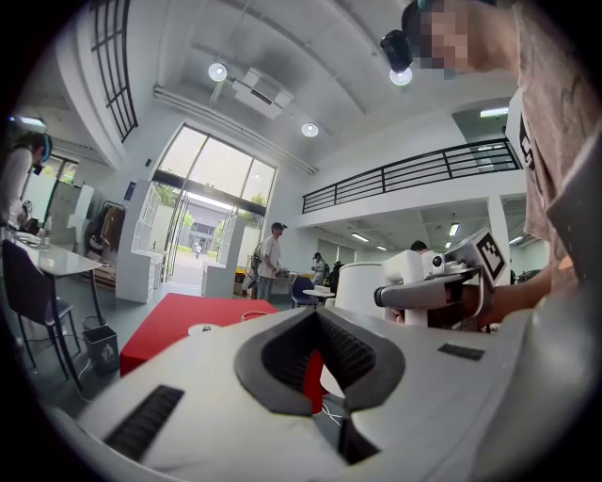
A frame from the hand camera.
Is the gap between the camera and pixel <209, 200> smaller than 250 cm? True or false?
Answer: false
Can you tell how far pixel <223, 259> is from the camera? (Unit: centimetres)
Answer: Pixel <223, 259> appears at a camera distance of 262.0 cm.
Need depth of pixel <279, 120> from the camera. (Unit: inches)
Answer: The estimated depth of pixel <279, 120> from the camera is 142.0 in.
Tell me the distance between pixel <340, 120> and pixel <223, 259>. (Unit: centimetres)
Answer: The distance from pixel <340, 120> to pixel <223, 259> is 490.7 cm.
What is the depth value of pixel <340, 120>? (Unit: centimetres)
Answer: Pixel <340, 120> appears at a camera distance of 349.7 cm.
